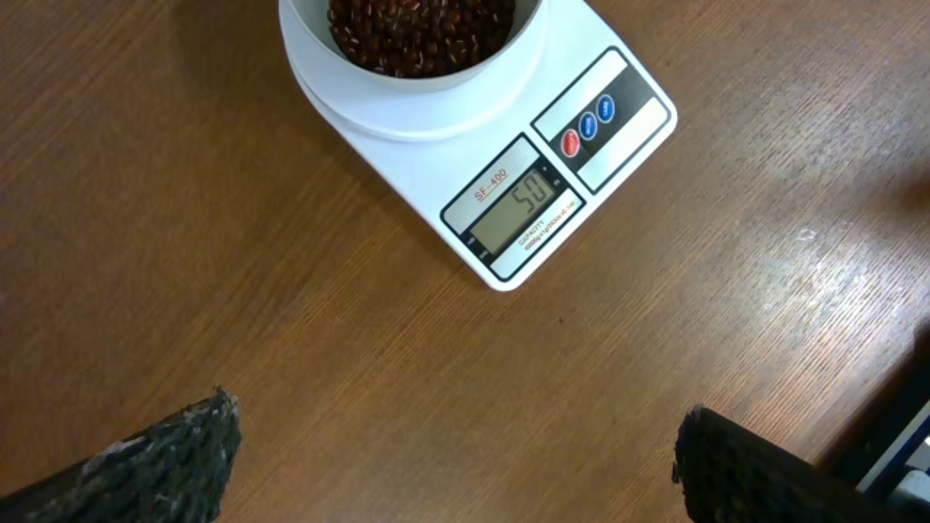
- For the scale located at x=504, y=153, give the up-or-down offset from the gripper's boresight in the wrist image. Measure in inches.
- 0.4 in up.
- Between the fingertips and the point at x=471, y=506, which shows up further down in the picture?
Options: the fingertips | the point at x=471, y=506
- the point at x=471, y=506
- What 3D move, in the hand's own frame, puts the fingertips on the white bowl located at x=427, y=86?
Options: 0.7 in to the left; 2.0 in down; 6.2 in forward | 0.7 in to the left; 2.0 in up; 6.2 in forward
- 0.7 in to the left; 2.0 in up; 6.2 in forward
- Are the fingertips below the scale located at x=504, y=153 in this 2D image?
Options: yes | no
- yes
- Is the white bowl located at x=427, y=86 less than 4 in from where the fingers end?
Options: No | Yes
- No
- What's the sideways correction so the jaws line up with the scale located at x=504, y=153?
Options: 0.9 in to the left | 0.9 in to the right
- 0.9 in to the right
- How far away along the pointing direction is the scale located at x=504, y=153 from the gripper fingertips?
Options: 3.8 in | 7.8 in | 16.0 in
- 7.8 in
